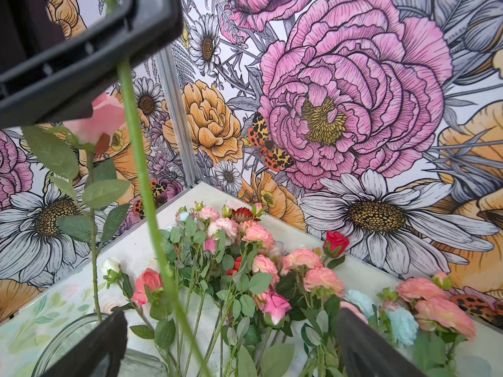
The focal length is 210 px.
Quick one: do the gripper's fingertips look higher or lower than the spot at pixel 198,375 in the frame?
higher
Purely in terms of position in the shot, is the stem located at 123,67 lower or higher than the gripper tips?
higher
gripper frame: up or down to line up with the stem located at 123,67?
up
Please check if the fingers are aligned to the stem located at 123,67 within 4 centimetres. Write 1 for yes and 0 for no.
0
